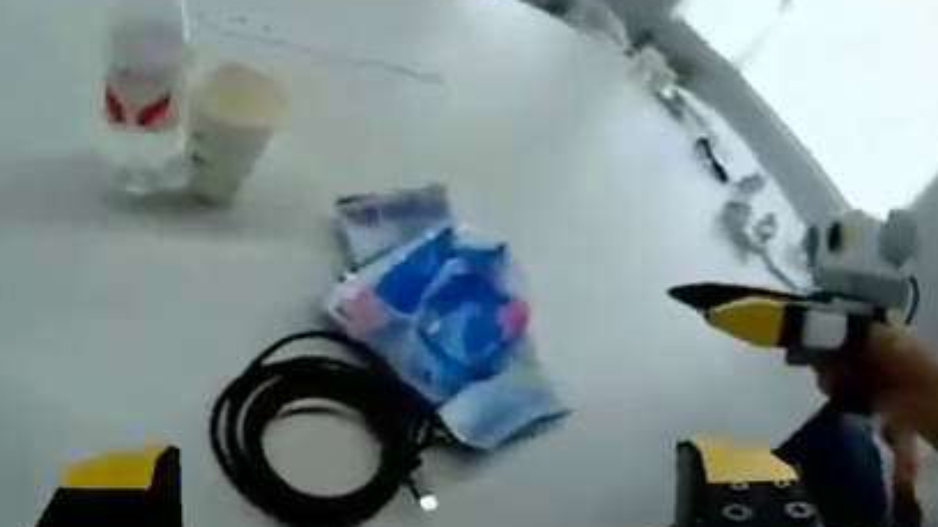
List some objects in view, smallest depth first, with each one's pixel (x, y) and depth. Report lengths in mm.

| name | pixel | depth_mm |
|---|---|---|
| white paper cup | [235, 109] | 298 |
| blue plastic snack bag | [444, 309] | 329 |

